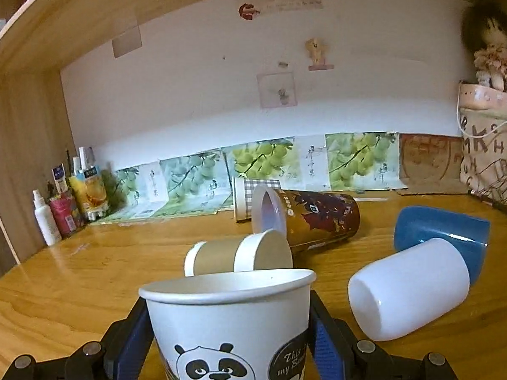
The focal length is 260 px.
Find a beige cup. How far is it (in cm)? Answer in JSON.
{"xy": [266, 250], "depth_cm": 19.9}
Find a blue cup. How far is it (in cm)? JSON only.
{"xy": [418, 224], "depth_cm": 19.6}
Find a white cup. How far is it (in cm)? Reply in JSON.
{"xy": [402, 292], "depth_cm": 13.9}
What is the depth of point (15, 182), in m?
0.422
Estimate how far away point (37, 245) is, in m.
0.481
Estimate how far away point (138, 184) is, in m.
0.603
